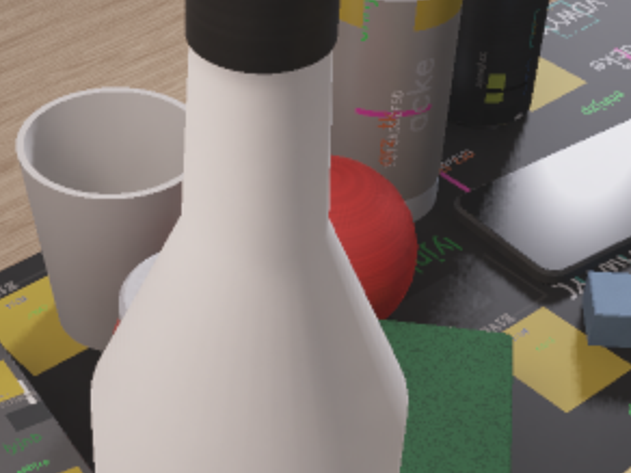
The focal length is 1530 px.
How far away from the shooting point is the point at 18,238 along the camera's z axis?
1732 millimetres

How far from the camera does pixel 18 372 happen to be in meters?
0.54

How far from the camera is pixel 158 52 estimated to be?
205.6 cm

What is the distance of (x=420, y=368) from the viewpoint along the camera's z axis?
594 mm

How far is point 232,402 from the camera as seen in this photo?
0.33m

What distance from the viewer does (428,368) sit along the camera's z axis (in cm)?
59.4

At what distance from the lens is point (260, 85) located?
0.965ft

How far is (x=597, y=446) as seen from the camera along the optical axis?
0.62 meters
